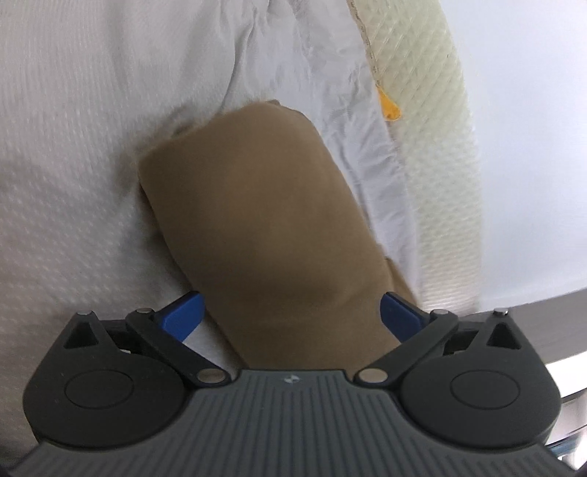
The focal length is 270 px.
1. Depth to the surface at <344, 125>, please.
Approx. 68.9 cm.
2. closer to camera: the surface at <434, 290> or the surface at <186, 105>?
The surface at <186, 105>.
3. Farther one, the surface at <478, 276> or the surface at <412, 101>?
The surface at <478, 276>.
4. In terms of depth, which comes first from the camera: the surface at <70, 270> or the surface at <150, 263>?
The surface at <70, 270>.
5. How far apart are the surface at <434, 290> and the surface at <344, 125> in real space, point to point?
Approx. 114.5 cm.
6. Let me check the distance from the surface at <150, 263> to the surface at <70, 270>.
Approx. 6.0 cm.
